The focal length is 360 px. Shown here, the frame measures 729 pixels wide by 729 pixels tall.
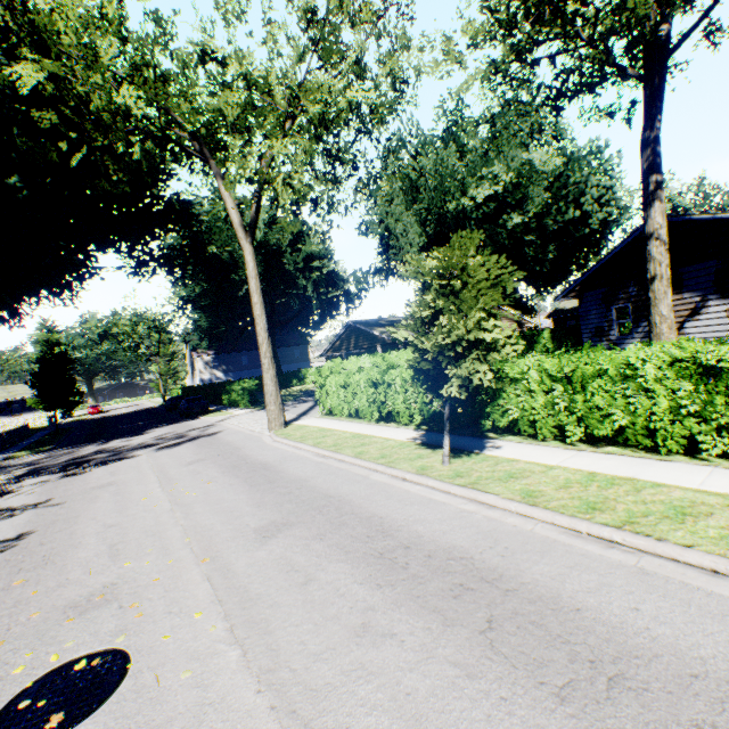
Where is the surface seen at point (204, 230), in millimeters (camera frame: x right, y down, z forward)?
(-17645, -14756, 40188)

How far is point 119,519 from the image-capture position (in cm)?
842

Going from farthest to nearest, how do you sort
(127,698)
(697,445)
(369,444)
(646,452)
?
(369,444), (646,452), (697,445), (127,698)

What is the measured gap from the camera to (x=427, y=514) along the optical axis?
6.44m

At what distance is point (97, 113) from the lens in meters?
21.1

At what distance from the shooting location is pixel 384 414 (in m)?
14.6

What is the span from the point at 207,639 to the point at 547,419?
8325 mm

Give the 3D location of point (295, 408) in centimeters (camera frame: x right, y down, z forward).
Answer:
(-485, 309, 2566)

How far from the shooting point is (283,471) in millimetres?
10477

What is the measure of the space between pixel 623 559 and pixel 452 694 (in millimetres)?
2834

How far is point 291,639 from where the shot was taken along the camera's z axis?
155 inches

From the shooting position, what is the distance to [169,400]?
3919 centimetres

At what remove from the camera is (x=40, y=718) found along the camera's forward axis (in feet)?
11.2

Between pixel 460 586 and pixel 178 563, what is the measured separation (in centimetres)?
454

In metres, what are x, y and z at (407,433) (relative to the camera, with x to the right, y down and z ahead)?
(1.46, 2.35, 12.44)

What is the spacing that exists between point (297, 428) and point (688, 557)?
14061mm

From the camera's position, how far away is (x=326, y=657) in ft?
11.9

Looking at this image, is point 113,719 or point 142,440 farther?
point 142,440

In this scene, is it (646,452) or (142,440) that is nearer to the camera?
(646,452)

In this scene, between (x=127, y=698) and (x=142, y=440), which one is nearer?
(x=127, y=698)

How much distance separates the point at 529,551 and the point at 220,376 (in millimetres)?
62711

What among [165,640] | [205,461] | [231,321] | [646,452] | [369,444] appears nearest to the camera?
[165,640]

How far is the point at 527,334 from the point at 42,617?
25318 mm
